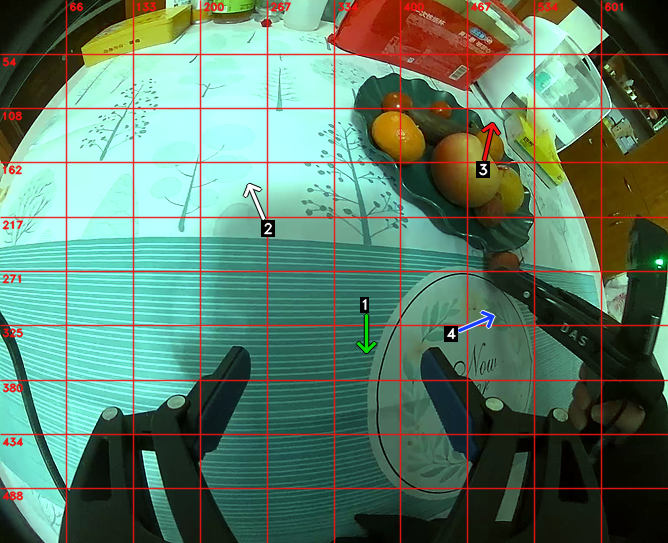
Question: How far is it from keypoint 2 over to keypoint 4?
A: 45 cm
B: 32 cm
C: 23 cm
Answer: C

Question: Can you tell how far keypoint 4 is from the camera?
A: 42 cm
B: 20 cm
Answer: B

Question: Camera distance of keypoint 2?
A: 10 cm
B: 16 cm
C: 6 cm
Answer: B

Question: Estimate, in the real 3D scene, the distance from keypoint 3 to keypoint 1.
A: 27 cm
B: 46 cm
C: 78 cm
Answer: B

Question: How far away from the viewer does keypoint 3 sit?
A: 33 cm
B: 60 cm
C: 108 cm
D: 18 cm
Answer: A

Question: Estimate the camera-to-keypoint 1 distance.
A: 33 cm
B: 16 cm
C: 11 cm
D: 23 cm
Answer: B

